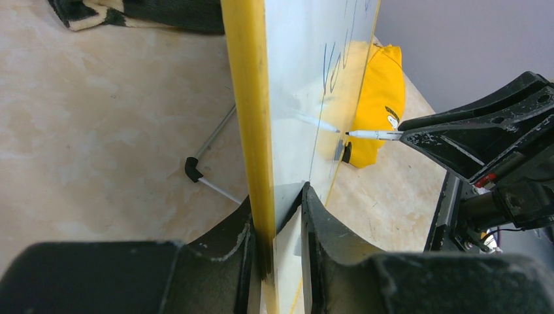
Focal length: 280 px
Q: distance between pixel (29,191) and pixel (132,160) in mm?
About 72 millimeters.

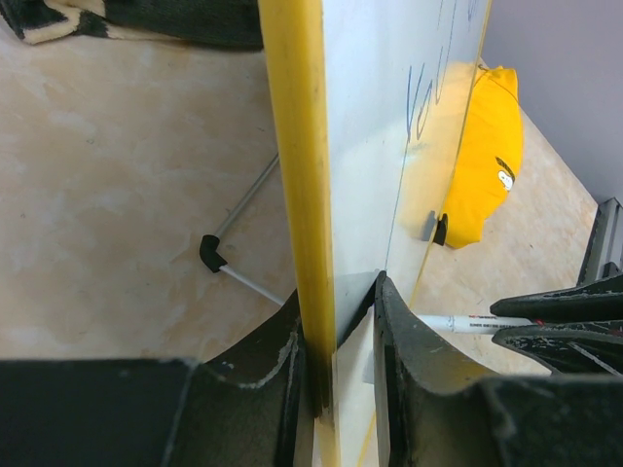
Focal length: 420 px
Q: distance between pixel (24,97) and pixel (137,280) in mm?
About 133 millimeters.

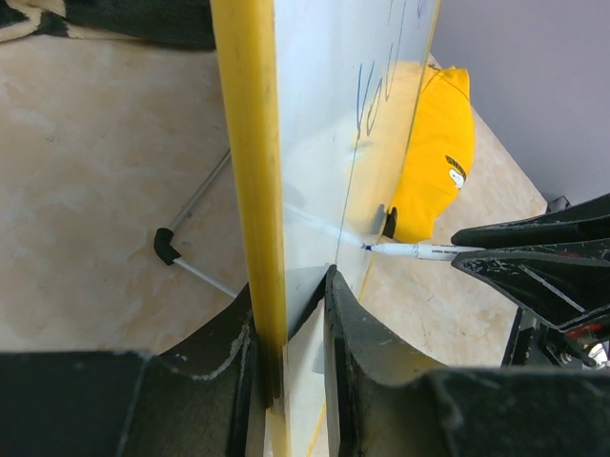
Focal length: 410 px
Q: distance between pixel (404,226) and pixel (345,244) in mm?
About 254 millimeters.

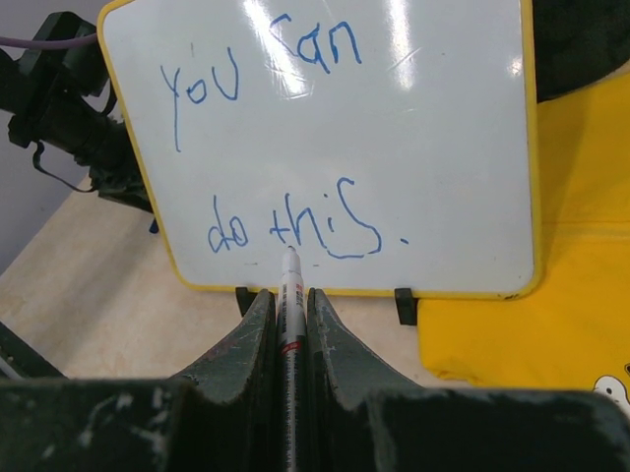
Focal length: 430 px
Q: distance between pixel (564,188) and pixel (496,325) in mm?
About 120 millimeters.

